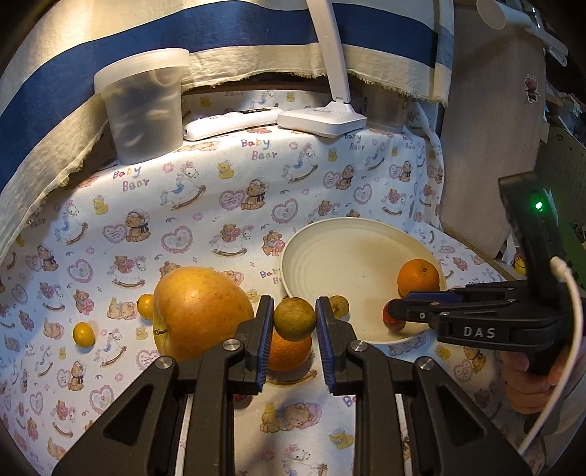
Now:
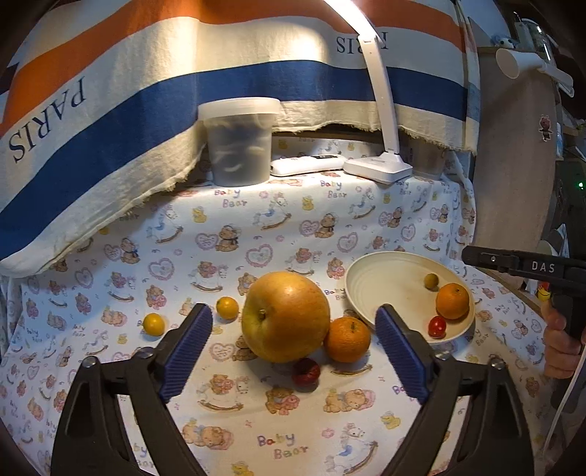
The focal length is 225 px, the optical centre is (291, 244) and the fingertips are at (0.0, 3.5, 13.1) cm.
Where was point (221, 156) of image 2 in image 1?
[119, 129]
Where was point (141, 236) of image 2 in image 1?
[52, 240]
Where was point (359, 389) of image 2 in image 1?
[302, 402]
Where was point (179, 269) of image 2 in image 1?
[97, 268]
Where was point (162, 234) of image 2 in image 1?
[70, 234]
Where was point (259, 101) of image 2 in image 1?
[157, 54]
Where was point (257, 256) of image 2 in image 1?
[175, 240]
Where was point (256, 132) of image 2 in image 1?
[156, 92]
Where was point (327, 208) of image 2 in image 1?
[253, 172]
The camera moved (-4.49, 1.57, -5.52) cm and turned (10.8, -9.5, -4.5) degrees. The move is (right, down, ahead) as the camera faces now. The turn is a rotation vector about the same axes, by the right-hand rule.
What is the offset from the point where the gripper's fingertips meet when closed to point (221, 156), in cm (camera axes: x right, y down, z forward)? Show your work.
Same point in image 1: (119, 129)
Lens distortion: too large to triangulate
Depth by eye ≈ 24.4 cm
Right of the camera ≈ -8.4 cm
Down from the camera ≈ -10.5 cm
From the fingertips = (right, down, depth) - fingertips = (-8.4, -10.5, 24.4) - (0.0, 3.5, 13.1) = (-8.4, -14.0, 11.3) cm
Would closing now pinch that exact spot? no
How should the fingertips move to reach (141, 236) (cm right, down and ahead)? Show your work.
Same point in image 1: (52, 240)
Lens distortion: too large to triangulate
Depth by eye ≈ 22.5 cm
Right of the camera ≈ -17.9 cm
Down from the camera ≈ -1.0 cm
From the fingertips = (right, down, depth) - fingertips = (-17.9, -1.0, 22.5) - (0.0, 3.5, 13.1) = (-17.9, -4.5, 9.4) cm
Would closing now pinch that exact spot? no
